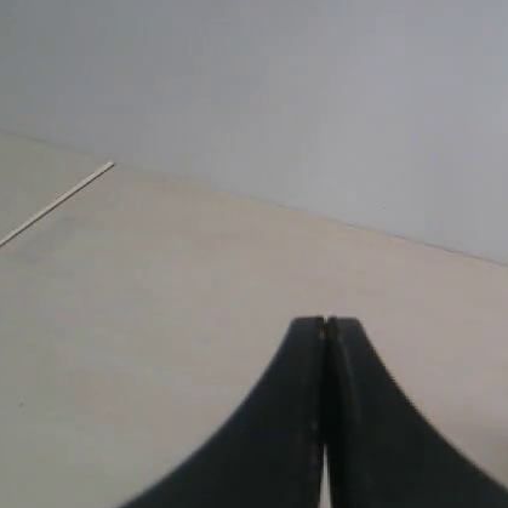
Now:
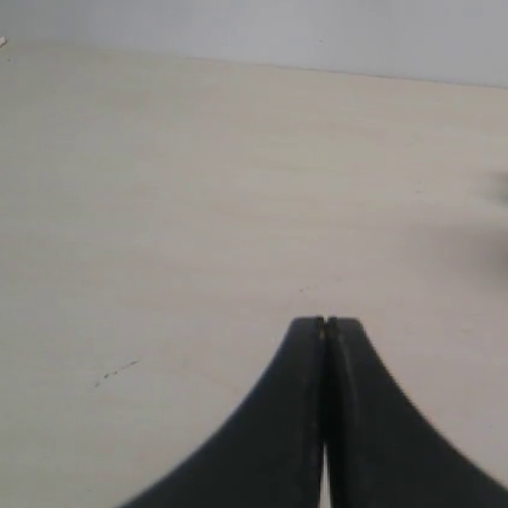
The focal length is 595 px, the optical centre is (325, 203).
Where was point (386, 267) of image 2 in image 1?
hidden
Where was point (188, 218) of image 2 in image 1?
[243, 373]
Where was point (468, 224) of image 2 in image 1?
[497, 426]
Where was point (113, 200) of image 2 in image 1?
[182, 343]
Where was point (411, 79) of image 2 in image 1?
[462, 255]
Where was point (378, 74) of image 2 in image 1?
[432, 246]
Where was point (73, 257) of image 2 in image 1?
[141, 398]
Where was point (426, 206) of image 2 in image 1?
[459, 398]
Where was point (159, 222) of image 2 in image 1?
[218, 373]
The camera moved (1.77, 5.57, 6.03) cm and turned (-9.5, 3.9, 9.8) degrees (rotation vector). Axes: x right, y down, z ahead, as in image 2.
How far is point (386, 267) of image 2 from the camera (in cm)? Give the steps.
Same point in image 1: hidden, so can't triangulate
Depth ≈ 39.6 cm
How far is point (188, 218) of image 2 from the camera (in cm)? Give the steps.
Same point in image 1: (243, 373)
Lens distortion: small
With the camera's turn undone = (243, 373) rotated by (9.5, -3.9, -9.8) degrees = (226, 286)
Disparity in y = 286 - 218 = 68 px
Pixels from centre = 286 - 203 = 83 px
Depth = (focal length × move down - pixels from centre × move ahead) / disparity = (595 × 5.57 - 83 × 6.03) / 68 = (3314.15 - 500.49) / 68 = 2813.66 / 68 = 41.4 cm
